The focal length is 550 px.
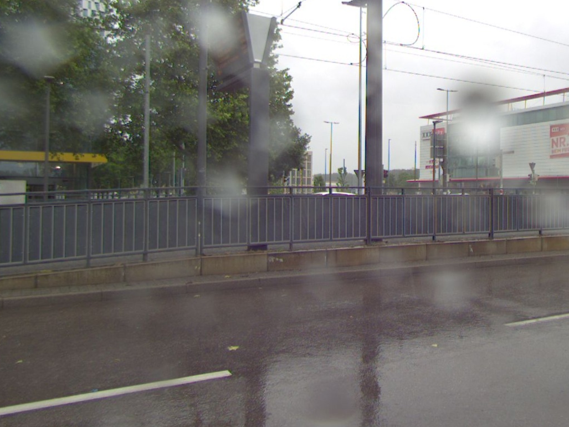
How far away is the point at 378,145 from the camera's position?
967 centimetres

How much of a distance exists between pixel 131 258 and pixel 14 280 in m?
1.34

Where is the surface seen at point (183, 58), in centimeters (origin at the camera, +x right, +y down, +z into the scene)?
(-790, -1184, 4430)

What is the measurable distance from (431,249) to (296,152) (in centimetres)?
4823

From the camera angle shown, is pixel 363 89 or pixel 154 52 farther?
pixel 154 52

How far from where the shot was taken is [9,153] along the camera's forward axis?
50712 mm

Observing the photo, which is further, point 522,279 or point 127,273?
point 522,279

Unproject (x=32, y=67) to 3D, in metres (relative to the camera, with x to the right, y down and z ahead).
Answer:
(-14.99, -8.50, 34.94)

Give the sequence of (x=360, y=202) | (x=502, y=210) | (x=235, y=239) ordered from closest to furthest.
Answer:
(x=235, y=239), (x=360, y=202), (x=502, y=210)

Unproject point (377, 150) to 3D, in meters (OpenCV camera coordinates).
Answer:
(1.67, -1.09, 9.60)

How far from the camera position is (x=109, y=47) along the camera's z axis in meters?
39.1

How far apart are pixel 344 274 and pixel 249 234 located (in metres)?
1.55

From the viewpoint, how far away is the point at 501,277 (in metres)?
10.2

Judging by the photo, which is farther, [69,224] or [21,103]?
[21,103]

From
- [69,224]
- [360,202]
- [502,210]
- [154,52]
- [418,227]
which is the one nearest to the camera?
[69,224]

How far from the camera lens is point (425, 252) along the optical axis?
951cm

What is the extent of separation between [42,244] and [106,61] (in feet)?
106

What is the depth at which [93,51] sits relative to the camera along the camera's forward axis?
3850cm

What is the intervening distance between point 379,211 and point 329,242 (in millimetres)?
1048

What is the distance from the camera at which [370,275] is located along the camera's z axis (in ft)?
27.6

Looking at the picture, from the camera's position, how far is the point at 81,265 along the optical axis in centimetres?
743

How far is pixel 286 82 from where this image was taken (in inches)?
1557

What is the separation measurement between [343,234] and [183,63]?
34.9 meters
